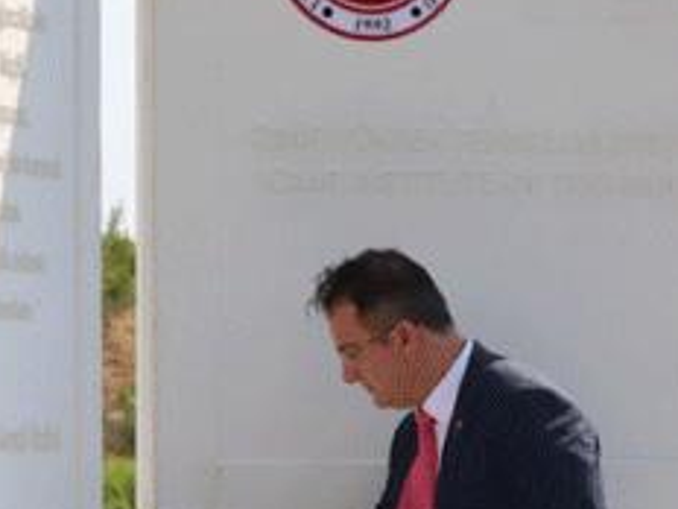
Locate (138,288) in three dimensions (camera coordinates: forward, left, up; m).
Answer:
(7.68, 0.41, -0.07)

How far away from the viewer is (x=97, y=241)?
7.18m

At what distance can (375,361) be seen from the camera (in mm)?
6873

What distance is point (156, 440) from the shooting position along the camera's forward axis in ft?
24.8

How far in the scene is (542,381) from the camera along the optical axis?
22.4ft

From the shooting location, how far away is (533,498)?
6.73 metres

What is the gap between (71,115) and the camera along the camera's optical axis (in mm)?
7085

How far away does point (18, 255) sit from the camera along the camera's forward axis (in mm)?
6833

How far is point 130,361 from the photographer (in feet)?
94.6

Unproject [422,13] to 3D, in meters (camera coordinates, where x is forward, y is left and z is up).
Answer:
(7.64, -0.17, 0.49)

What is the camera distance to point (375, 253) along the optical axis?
6853mm

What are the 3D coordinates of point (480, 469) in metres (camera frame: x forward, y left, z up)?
(6.79, -0.25, -0.39)
